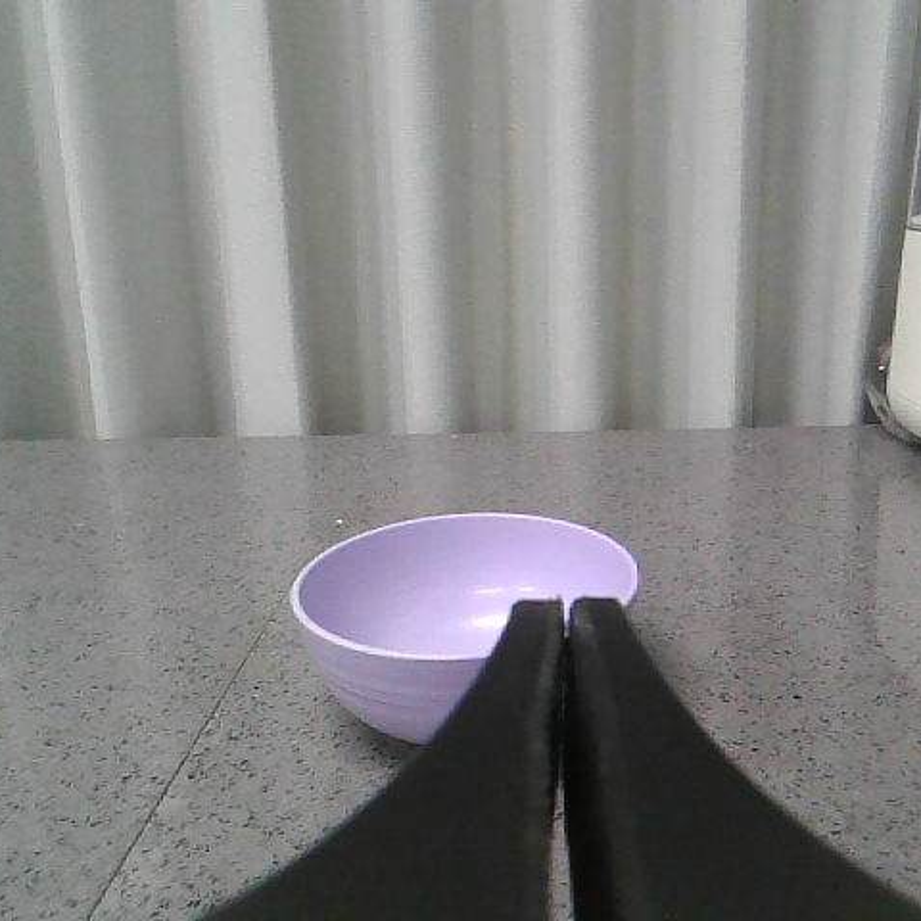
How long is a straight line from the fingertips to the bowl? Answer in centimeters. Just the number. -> 30.3
